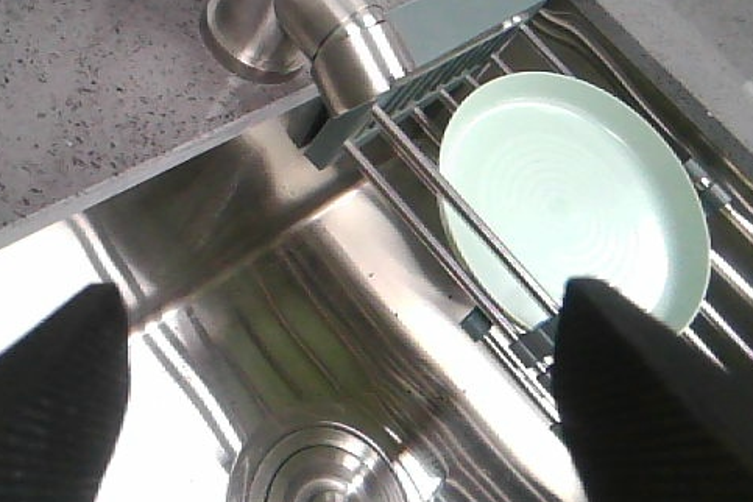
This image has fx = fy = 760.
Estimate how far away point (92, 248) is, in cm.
31.1
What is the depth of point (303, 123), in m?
0.387
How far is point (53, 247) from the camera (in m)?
0.291
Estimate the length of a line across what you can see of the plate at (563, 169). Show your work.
Physical size ≈ 18.2 cm
Edges: (485, 84), (694, 313)
Size in pixels = √((694 − 485)² + (313 − 84)²) = 310 px
